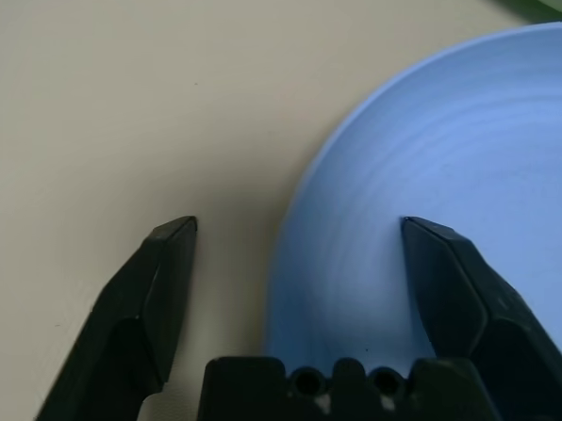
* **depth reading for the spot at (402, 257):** 124 millimeters
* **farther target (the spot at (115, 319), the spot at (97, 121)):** The spot at (97, 121)
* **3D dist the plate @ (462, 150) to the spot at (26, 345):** 160 millimeters
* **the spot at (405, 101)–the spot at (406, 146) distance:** 15 millimeters
